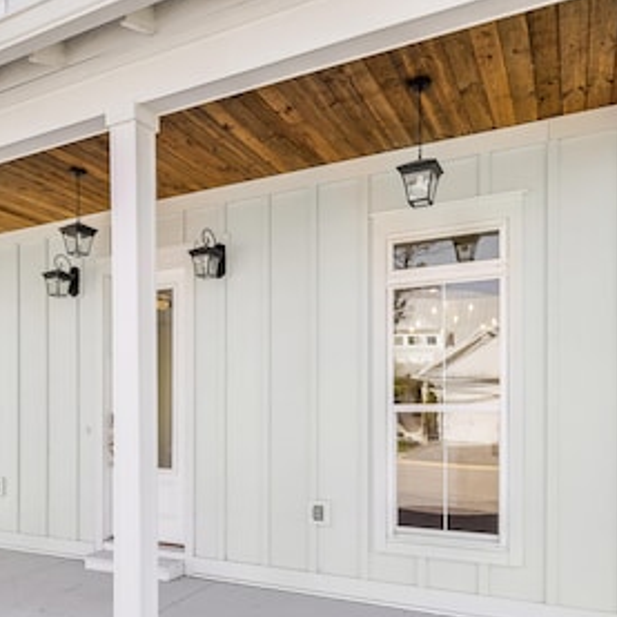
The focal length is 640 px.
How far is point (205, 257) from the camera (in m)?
4.664
